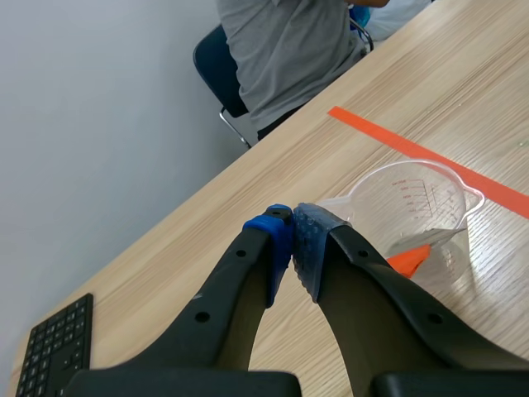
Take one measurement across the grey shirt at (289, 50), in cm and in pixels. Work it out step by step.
Physical size ≈ 30.0 cm
Edges: (238, 64), (353, 34)
Apparent size = √((353 − 238)² + (64 − 34)²) = 119 px
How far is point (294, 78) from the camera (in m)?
0.797
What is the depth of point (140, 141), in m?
0.813
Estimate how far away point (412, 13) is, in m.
1.739
